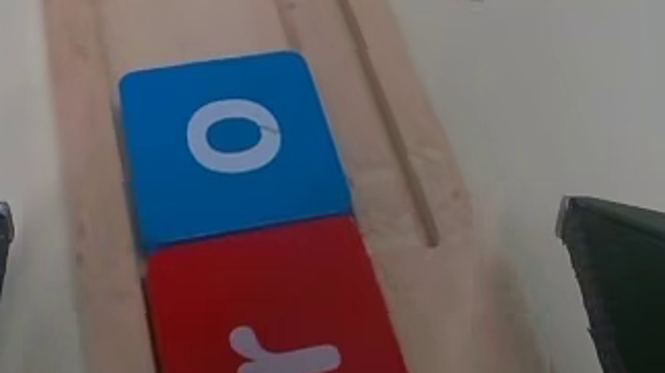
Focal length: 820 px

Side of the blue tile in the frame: left.
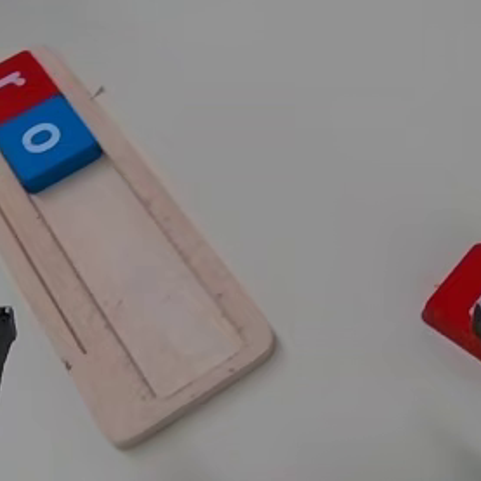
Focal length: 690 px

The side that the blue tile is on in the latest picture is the left.
